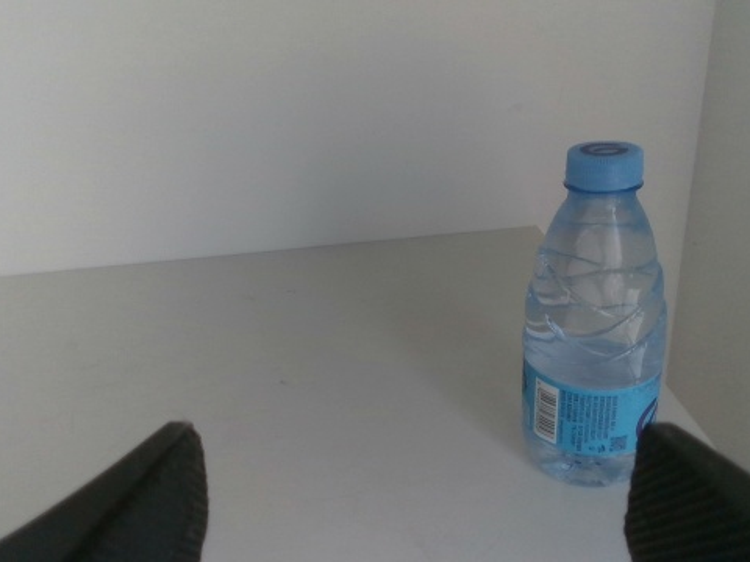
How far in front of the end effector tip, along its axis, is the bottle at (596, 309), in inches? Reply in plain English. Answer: The approach depth from the fingertips to the bottle at (596, 309) is about 7.5 in.
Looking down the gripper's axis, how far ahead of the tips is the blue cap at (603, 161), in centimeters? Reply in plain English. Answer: Only counting the approach direction, the blue cap at (603, 161) is forward of the fingertip plane by 19.8 cm.
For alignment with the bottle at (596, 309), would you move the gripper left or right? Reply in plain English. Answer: With respect to the fingers, the bottle at (596, 309) is located on the right.
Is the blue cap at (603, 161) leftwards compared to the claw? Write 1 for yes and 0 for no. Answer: 0
